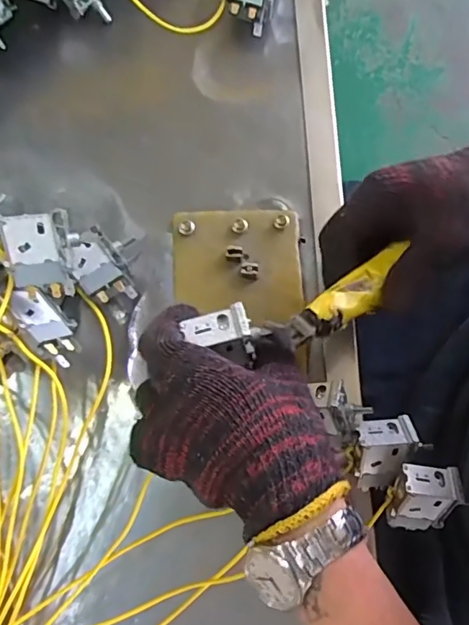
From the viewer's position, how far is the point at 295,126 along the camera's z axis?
1.455 feet

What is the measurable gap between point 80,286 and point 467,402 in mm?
316

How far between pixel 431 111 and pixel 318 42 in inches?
38.36

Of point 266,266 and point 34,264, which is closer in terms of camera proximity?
point 34,264

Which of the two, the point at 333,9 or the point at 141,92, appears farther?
the point at 333,9

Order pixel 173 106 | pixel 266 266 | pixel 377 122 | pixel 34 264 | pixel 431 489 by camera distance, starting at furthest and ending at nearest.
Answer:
pixel 377 122 → pixel 173 106 → pixel 266 266 → pixel 34 264 → pixel 431 489

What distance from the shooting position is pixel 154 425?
30.0 cm

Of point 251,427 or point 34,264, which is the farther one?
point 34,264

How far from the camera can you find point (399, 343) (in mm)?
463

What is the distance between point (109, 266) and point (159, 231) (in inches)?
2.12

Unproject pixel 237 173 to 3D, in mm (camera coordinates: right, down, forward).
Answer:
(5, -110, 438)

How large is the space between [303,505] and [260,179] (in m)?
0.27

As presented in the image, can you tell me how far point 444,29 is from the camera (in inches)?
52.87

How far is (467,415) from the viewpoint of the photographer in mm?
401

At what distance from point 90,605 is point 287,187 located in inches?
13.55

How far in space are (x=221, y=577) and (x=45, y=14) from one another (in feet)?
1.58

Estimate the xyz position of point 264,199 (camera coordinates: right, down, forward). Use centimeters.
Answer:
(2.7, -8.9, 43.0)

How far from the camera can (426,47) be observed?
1.33m

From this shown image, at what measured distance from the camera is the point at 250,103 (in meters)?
0.45

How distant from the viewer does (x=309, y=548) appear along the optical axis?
0.25 meters

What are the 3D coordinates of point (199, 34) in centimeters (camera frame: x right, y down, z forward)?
(-2.5, -22.9, 47.1)

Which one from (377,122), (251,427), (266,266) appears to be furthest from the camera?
(377,122)

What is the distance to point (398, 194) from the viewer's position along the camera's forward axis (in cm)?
30.9
